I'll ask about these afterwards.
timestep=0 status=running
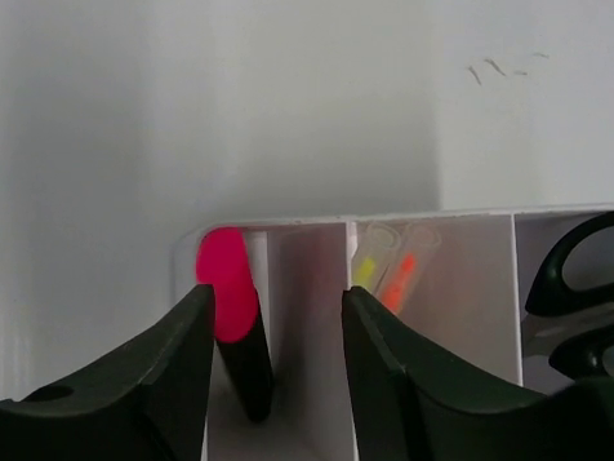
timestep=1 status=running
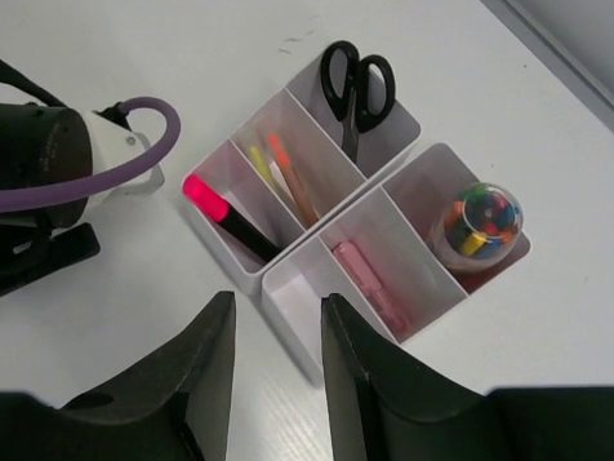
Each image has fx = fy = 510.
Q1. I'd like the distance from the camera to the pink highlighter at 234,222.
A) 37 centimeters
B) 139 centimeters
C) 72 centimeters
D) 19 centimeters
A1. A) 37 centimeters

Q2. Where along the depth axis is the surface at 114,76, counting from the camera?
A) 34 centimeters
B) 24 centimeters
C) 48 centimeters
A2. C) 48 centimeters

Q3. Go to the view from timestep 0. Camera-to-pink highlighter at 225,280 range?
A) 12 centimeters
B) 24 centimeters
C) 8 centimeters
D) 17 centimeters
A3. D) 17 centimeters

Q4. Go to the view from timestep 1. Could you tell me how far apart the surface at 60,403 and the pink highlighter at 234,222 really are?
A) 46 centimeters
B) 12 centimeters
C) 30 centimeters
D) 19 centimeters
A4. D) 19 centimeters

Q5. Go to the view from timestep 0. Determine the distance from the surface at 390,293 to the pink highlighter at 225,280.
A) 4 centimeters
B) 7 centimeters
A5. B) 7 centimeters

